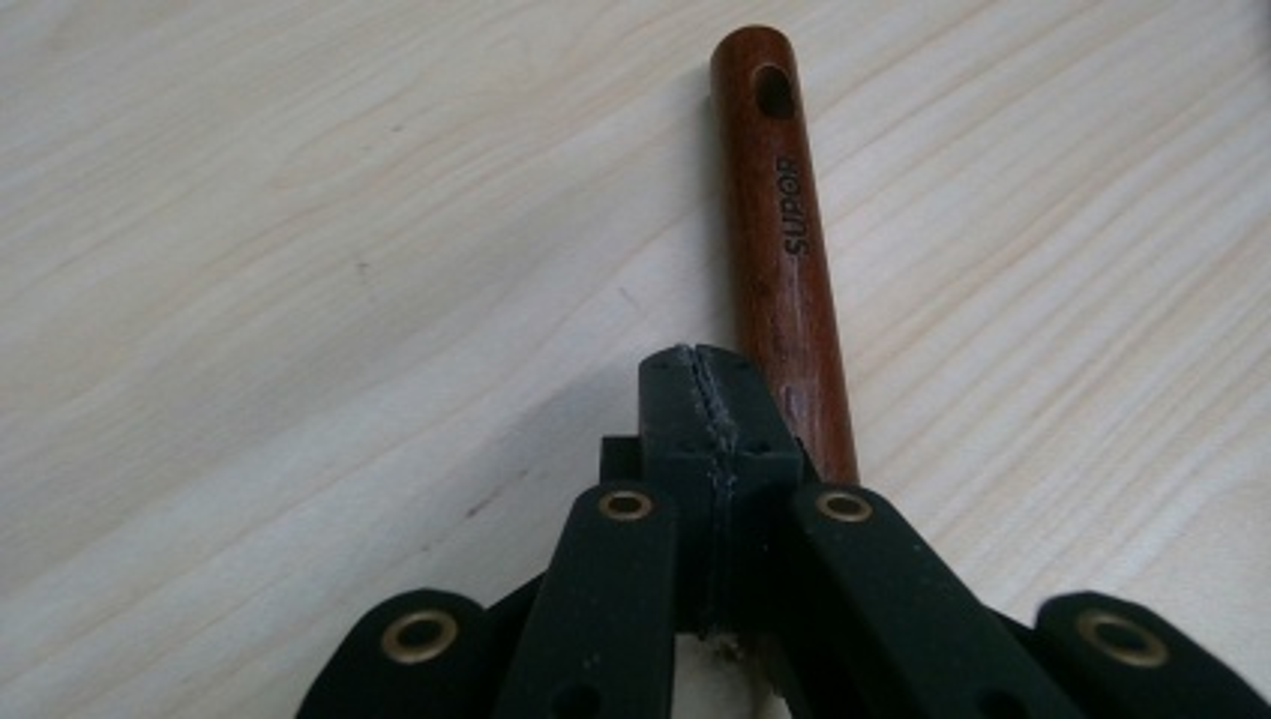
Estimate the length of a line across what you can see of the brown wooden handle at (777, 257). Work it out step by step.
True span ≈ 1.6 cm
Edge pixels: (736, 264), (822, 251)
Apparent span = sqrt((822 - 736)^2 + (264 - 251)^2) = 87 px
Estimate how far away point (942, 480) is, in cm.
11.6
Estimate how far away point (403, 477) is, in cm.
11.2
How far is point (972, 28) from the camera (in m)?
0.16
